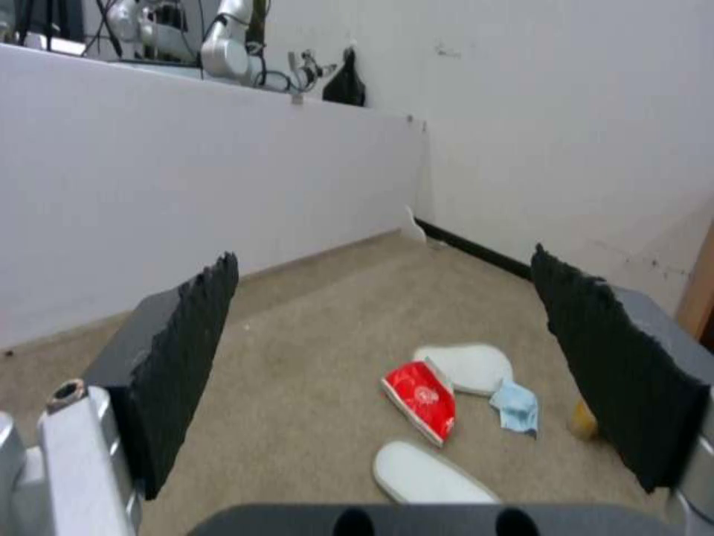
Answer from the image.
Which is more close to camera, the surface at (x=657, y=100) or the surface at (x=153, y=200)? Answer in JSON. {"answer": "surface at (x=153, y=200)"}
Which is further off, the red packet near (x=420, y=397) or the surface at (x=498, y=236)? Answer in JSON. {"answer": "surface at (x=498, y=236)"}
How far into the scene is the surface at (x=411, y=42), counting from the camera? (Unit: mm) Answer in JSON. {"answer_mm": 1750}
